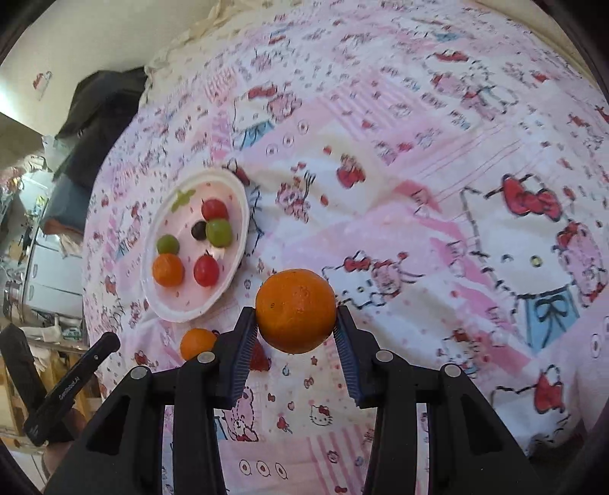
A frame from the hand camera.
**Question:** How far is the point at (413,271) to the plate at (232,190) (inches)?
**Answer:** 8.4 in

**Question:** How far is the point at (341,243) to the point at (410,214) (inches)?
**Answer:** 2.5 in

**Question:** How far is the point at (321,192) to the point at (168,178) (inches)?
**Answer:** 11.2 in

